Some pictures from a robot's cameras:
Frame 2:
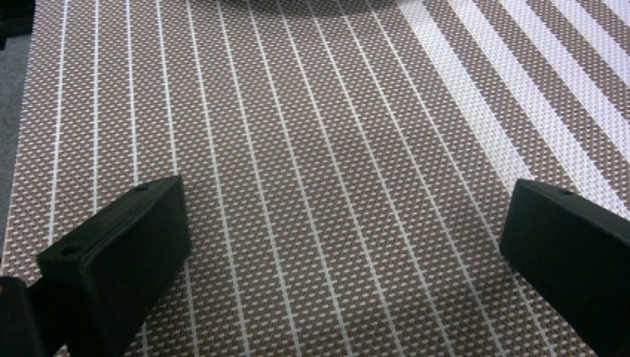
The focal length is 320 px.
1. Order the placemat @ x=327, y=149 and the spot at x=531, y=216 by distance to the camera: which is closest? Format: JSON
{"answer": "spot at x=531, y=216"}
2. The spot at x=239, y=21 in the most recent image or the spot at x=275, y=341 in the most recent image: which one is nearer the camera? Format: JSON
{"answer": "spot at x=275, y=341 in the most recent image"}
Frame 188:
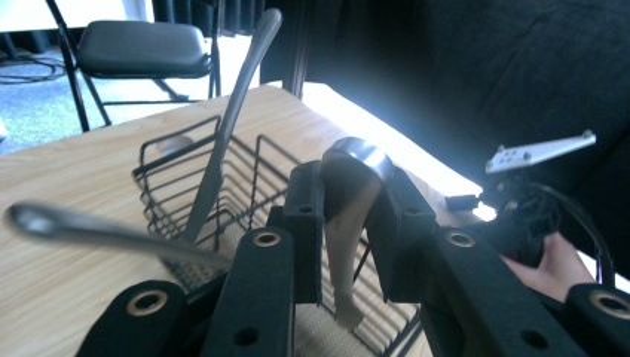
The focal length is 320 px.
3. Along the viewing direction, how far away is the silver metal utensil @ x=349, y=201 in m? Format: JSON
{"answer_m": 0.093}
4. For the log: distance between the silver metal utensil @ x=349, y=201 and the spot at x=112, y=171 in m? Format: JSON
{"answer_m": 0.384}
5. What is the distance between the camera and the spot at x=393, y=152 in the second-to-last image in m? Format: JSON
{"answer_m": 0.110}
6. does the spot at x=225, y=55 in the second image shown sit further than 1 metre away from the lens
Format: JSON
{"answer": true}
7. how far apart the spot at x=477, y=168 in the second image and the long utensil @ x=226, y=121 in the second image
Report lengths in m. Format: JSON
{"answer_m": 1.156}
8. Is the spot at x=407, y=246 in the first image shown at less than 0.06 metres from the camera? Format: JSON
{"answer": false}
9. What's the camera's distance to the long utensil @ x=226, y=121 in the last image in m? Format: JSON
{"answer_m": 0.253}
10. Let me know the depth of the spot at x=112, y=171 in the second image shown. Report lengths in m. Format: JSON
{"answer_m": 0.383}
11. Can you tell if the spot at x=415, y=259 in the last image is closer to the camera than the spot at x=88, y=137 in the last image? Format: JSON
{"answer": true}
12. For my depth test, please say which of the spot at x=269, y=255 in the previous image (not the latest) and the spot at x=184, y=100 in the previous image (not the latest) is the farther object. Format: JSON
{"answer": "spot at x=184, y=100 in the previous image (not the latest)"}
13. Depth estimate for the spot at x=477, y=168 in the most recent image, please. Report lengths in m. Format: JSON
{"answer_m": 1.193}
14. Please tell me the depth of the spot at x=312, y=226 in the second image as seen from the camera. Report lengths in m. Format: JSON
{"answer_m": 0.077}
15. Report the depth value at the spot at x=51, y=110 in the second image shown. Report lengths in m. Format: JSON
{"answer_m": 1.371}
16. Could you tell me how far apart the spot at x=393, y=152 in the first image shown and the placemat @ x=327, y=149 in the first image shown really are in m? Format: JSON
{"answer_m": 0.022}
